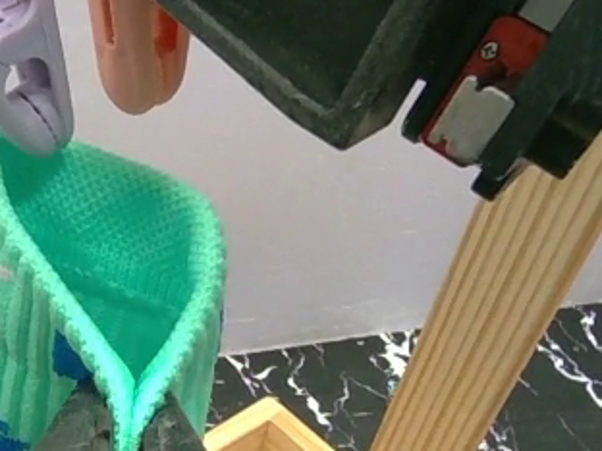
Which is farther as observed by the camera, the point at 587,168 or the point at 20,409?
the point at 587,168

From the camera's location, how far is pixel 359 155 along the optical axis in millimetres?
617

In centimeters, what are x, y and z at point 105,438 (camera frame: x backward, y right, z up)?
(-11.0, -2.7, -2.9)

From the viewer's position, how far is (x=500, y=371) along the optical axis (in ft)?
1.293

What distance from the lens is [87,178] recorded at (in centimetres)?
15.5

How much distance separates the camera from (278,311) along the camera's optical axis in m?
0.676

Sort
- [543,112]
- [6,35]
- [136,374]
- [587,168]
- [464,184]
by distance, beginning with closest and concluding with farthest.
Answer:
[543,112], [6,35], [136,374], [587,168], [464,184]

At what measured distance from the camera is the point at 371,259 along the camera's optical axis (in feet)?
2.234

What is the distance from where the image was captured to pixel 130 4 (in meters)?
0.147

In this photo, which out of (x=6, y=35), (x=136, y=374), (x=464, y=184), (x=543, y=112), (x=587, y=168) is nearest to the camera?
(x=543, y=112)

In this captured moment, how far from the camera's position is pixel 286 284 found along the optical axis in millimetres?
663

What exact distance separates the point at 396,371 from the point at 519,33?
24.18 inches

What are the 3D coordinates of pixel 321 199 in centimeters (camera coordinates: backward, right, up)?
(-62.5, 1.2, 1.8)

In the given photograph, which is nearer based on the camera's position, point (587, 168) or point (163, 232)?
point (163, 232)

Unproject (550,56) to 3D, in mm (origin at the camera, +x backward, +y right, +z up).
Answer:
(-98, 26, 18)

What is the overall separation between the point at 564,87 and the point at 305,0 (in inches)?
1.39

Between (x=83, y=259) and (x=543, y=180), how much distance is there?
23.2 centimetres

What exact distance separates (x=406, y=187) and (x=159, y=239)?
1.669 ft

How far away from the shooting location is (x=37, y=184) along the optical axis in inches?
5.99

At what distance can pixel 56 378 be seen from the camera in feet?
0.433

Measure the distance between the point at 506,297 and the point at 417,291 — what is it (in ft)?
1.140
